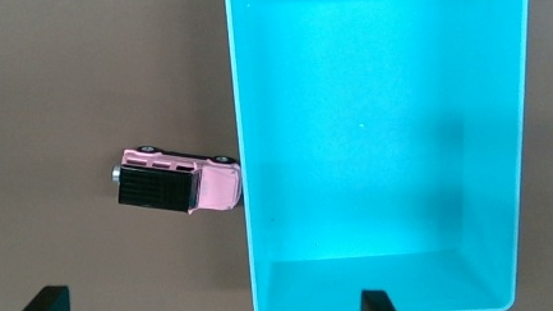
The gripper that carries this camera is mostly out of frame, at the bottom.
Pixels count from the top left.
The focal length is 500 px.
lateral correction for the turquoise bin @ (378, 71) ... right
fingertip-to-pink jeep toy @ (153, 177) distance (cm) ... 33.9
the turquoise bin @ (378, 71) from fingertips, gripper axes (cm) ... right 14.5, then up 6.8, then forward 35.5
